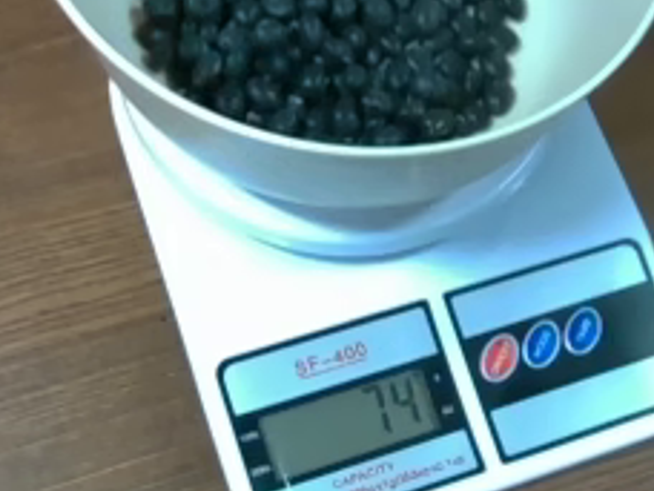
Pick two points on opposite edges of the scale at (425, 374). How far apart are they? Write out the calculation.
True span ~ 15.0 cm
Edges: (181, 332), (626, 188)
Apparent span = sqrt((626 - 181)**2 + (332 - 188)**2) = 468 px
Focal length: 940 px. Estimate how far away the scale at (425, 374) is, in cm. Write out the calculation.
Depth = focal length * true span / apparent span = 940 * 15.0 / 468 = 30.1 cm
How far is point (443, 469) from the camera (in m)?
0.280
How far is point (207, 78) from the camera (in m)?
0.265
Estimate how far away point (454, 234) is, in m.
0.291
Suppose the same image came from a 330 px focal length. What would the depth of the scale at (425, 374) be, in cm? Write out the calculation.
Depth = focal length * true span / apparent span = 330 * 15.0 / 468 = 10.6 cm
